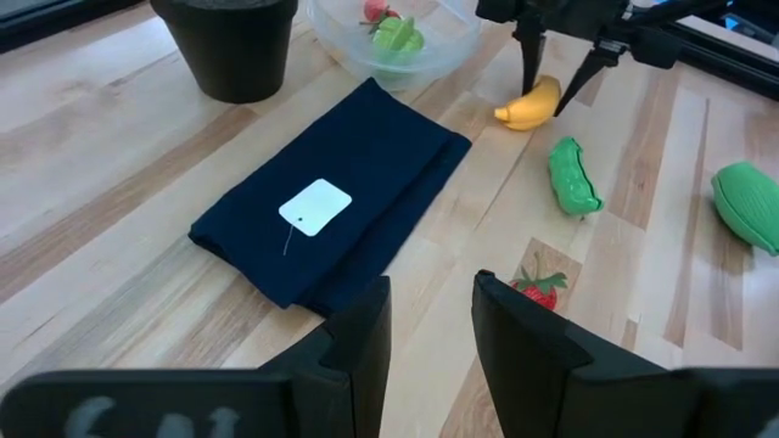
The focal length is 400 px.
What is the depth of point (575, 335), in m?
0.069
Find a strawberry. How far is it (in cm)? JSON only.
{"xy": [537, 287], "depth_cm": 27.0}
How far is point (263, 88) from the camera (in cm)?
36.8
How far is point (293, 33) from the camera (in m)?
0.451
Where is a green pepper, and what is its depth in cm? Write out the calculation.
Pixel: (579, 201)
Edge pixels: (553, 185), (584, 173)
Size in pixels = √((584 − 553)² + (185 − 173)²) = 33 px
True size ≈ 2.8 cm
Distance = focal length × true size / size in pixels = 400 × 2.8 / 33 = 33.9 cm
